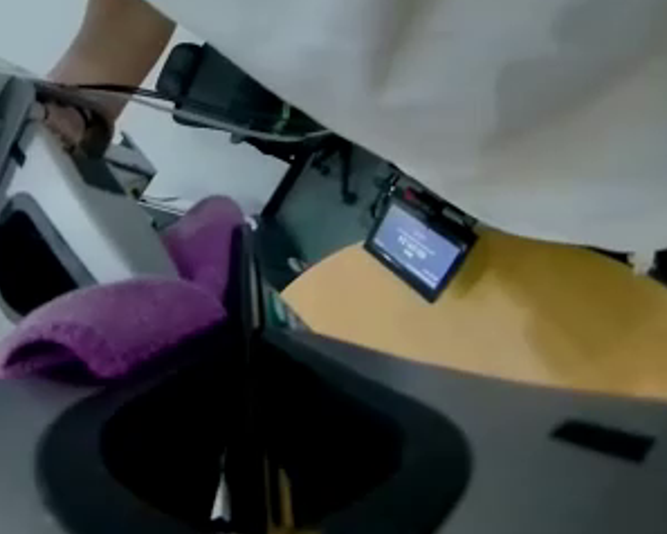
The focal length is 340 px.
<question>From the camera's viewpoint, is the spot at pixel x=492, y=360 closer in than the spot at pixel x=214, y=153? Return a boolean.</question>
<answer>True</answer>
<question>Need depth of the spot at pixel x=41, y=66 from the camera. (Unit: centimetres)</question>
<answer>About 103.8 centimetres</answer>
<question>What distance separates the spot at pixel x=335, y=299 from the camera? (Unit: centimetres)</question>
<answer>About 60.0 centimetres</answer>
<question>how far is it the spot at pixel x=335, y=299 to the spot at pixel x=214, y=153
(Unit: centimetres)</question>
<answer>About 153.5 centimetres</answer>
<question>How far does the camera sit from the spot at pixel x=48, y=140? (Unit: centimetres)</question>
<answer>About 9.5 centimetres</answer>
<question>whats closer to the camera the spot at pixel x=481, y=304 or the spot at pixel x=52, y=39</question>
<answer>The spot at pixel x=481, y=304</answer>
